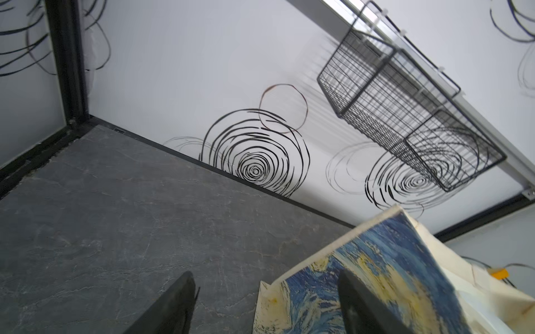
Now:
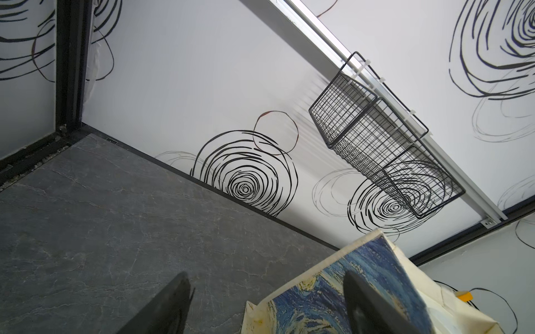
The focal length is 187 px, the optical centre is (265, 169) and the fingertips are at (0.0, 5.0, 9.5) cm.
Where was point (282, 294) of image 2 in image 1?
[295, 275]
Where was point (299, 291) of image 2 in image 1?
[312, 272]
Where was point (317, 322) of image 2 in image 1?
[330, 303]
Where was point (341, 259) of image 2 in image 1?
[355, 238]
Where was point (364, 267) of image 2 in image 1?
[381, 246]
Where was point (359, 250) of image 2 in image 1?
[375, 229]
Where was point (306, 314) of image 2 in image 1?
[319, 295]
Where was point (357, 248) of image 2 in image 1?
[373, 227]
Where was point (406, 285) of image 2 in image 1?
[429, 266]
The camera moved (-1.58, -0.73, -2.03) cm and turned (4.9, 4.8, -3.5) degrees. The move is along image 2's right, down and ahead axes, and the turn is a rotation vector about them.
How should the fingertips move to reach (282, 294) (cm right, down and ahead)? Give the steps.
Match in image 1: (295, 275)
Lens distortion: small
Without the rotation = (295, 275) rotated by (-4.9, -4.8, 3.5) degrees = (273, 297)
Shift in x = 273 - 282 = -9 px, too small to triangulate
Depth by eye ~ 31.0 cm
Right of the camera ~ 2.9 cm
Down from the camera ~ 19.5 cm
From the fingertips = (right, down, depth) - fingertips = (2.9, 19.5, 31.0) - (0.0, 5.0, 9.5) = (2.9, 14.5, 21.5) cm
Between the fingers? no
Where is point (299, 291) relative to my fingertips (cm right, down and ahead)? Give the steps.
Match in image 1: (312, 272)
Lens distortion: small
Without the rotation = (312, 272) rotated by (-4.9, -4.8, 3.5) degrees = (291, 294)
Shift in x = 291 - 299 = -8 px, too small to triangulate
Depth by eye ~ 28.4 cm
Right of the camera ~ 5.2 cm
Down from the camera ~ 17.4 cm
From the fingertips = (right, down, depth) - fingertips = (5.2, 17.4, 28.4) - (0.0, 5.0, 9.5) = (5.2, 12.4, 18.9) cm
Between the fingers? no
